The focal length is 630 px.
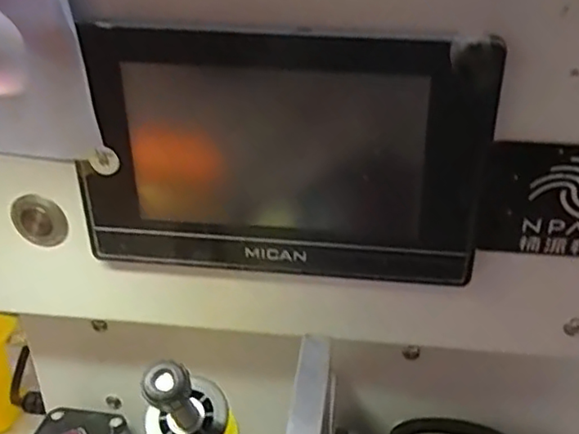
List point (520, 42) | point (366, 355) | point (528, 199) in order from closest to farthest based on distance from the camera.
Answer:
point (520, 42), point (528, 199), point (366, 355)

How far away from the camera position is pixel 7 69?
0.13m

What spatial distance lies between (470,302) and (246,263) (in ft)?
0.27

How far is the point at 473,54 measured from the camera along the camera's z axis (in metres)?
0.18

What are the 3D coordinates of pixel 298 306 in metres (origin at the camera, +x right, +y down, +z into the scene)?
(0.003, 0.034, 0.235)

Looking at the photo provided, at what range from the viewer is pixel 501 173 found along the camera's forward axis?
0.20 meters

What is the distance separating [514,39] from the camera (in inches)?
6.94

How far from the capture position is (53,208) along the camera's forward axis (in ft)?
0.76

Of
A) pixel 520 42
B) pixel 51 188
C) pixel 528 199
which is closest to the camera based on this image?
pixel 520 42

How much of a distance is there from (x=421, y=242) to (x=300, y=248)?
0.04 meters

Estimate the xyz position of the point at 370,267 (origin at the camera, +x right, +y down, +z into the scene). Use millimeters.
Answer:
(28, 18, 218)

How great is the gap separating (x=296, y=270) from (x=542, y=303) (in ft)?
0.29

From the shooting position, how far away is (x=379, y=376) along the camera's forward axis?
0.30m

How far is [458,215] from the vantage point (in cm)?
20.5

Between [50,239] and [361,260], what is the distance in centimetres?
11.6

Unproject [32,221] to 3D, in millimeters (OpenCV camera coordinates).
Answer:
(-94, 2, 233)

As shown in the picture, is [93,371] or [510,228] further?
[93,371]

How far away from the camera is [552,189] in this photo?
0.20 metres

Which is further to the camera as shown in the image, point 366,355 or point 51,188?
point 366,355

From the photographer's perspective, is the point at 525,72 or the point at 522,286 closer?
the point at 525,72

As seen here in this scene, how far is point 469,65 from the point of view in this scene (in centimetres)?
17.9

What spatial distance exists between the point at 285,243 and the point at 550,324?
4.02 inches

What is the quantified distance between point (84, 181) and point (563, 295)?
6.73 inches
